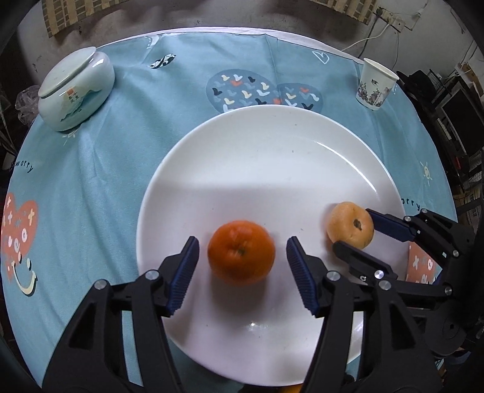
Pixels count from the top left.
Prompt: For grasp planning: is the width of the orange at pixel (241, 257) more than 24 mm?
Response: yes

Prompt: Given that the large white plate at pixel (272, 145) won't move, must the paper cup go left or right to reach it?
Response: left

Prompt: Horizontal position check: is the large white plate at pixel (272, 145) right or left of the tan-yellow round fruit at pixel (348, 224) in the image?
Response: left

